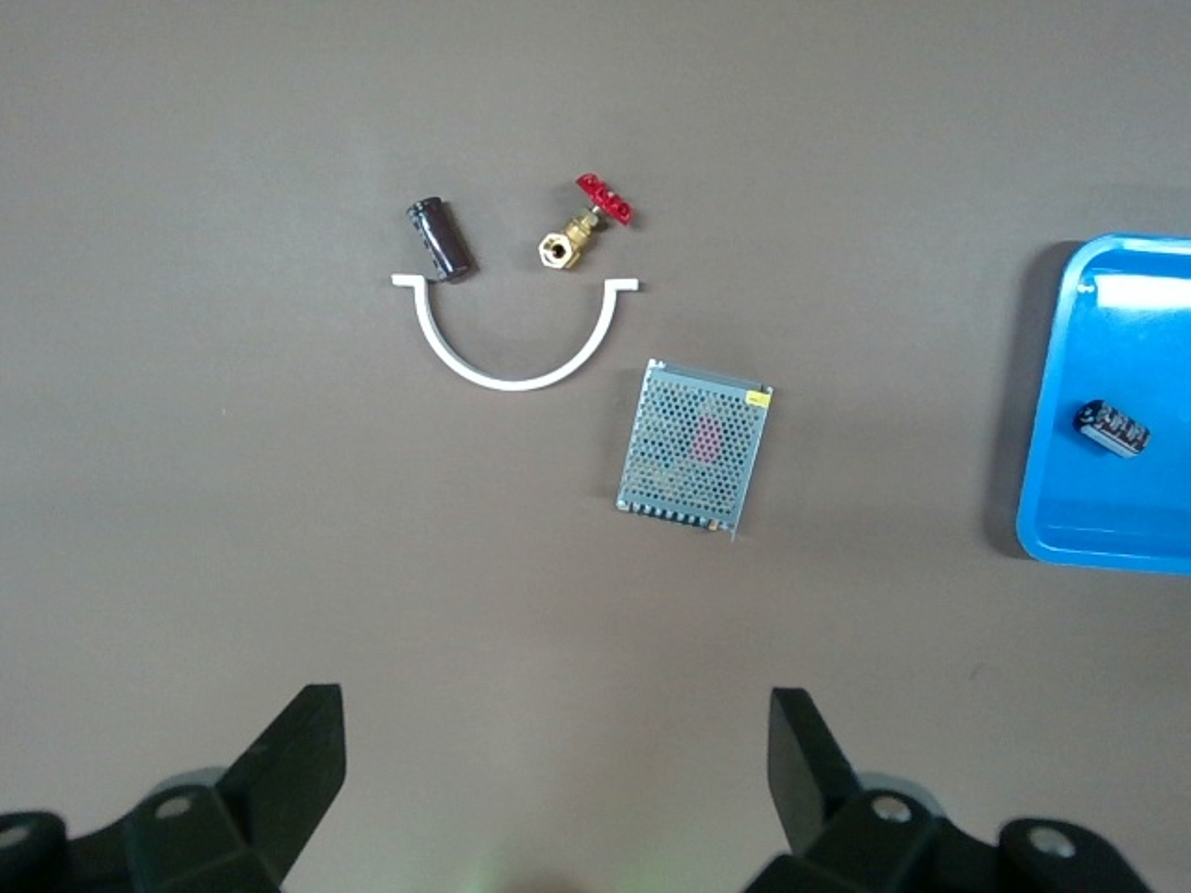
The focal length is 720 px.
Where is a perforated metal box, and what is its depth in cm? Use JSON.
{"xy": [700, 419], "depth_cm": 57.8}
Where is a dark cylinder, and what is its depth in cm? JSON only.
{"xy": [432, 222], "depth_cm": 56.8}
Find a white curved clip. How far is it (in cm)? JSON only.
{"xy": [615, 287], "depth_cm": 57.7}
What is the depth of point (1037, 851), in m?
0.09
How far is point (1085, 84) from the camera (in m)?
0.55
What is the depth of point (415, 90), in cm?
57.5
